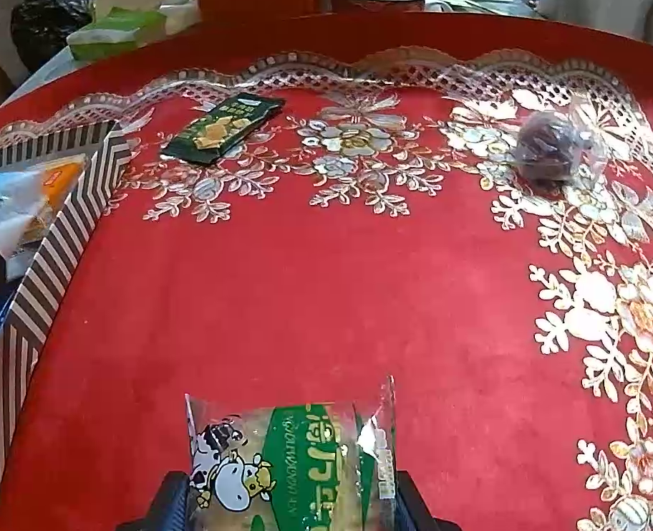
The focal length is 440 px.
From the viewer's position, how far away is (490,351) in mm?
201

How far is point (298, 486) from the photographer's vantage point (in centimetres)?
9.5

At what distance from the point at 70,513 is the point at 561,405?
0.234 meters

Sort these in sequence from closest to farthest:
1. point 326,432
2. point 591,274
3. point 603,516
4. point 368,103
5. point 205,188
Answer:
point 326,432
point 603,516
point 591,274
point 205,188
point 368,103

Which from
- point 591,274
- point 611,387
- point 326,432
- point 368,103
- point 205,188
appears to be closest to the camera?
point 326,432

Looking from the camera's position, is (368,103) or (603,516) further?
(368,103)

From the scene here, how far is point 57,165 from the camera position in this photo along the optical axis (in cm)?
28.0

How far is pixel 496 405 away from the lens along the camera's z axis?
0.182 meters

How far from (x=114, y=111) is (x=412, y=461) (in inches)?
15.83

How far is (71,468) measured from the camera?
16.3 centimetres

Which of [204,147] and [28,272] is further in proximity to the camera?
[204,147]

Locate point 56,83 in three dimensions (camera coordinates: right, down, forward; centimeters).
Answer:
(-28.3, -22.3, 39.8)

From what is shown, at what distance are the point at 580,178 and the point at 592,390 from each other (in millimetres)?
183

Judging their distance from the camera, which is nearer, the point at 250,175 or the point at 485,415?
the point at 485,415

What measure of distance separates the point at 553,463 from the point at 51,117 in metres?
0.525

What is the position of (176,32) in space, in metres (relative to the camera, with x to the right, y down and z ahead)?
(-0.151, -0.266, 0.419)

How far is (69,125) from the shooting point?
15.20 inches

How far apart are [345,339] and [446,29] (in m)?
0.303

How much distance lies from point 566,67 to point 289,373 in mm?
394

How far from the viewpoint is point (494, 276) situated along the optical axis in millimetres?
231

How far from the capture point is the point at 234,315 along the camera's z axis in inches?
8.53

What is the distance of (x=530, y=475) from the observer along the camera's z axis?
16.0cm

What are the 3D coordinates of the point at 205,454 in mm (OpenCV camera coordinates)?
(-30, 46, 99)
